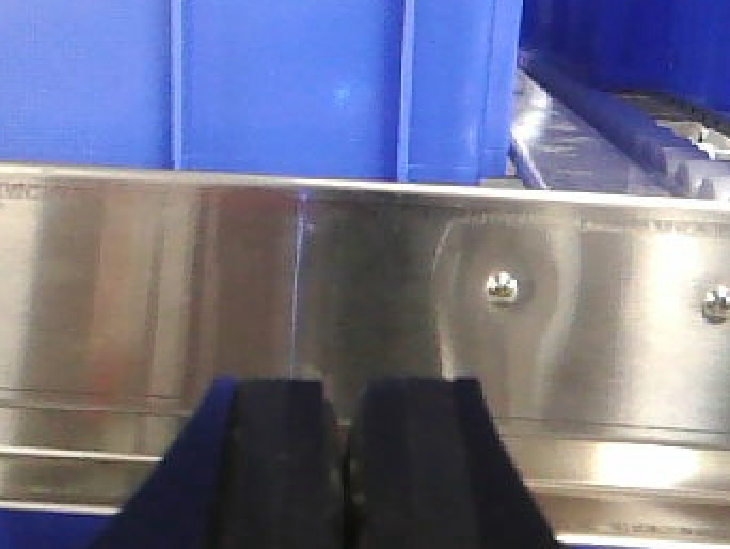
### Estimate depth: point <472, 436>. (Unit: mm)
Around 103 mm.

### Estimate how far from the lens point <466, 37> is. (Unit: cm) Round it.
It's about 30 cm away.

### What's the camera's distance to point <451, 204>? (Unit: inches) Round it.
11 in.

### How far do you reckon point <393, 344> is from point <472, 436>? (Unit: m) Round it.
Estimated: 0.18 m.

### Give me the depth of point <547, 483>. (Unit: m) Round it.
Looks like 0.30 m.

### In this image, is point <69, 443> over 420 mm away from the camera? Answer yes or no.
No

